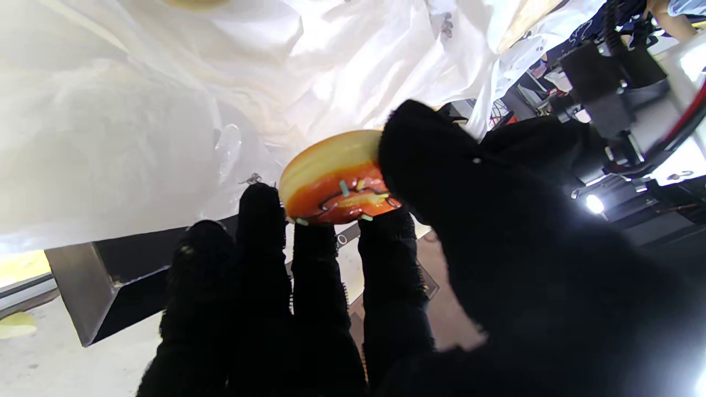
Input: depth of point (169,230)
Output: ~184 mm
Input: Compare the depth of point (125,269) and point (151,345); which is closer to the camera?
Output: point (125,269)
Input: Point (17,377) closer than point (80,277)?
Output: no
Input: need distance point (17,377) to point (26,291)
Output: ~116 mm
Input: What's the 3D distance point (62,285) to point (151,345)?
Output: ~269 mm
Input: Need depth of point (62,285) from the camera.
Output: ~227 mm
